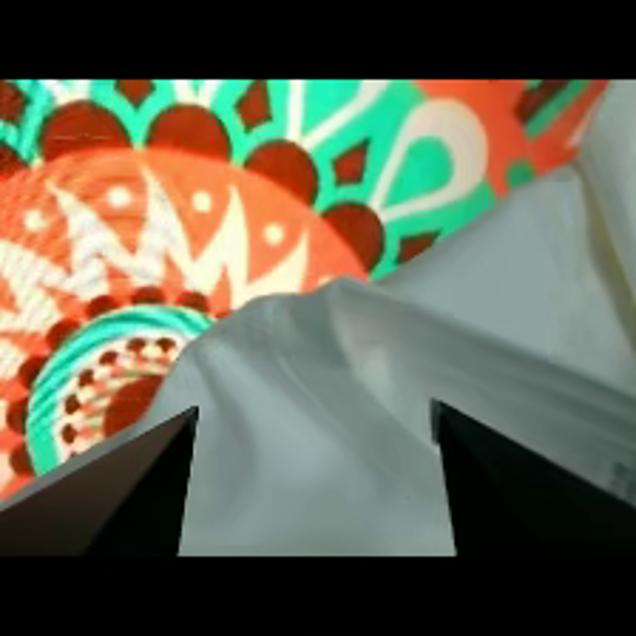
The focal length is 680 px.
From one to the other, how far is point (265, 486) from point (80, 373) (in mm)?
81

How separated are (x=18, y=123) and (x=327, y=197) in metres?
0.102

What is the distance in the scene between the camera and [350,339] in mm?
255

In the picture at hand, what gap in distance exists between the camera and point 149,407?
0.238 m

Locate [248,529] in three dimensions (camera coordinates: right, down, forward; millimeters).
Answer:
(-18, 77, 261)

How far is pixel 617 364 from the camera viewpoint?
29.2 centimetres

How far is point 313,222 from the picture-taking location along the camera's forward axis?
0.789 feet

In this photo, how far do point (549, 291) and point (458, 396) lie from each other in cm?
5.6

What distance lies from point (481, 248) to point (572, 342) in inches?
2.39

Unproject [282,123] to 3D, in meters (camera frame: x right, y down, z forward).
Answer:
(-0.005, -0.069, 0.229)

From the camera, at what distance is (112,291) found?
0.743 feet

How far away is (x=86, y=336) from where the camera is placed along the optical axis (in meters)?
0.228

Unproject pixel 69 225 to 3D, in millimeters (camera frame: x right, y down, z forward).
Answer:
(-73, -33, 218)

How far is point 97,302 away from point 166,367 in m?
0.032

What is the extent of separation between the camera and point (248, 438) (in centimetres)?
25.3

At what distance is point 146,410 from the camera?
0.238 metres

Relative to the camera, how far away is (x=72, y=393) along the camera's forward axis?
230 millimetres
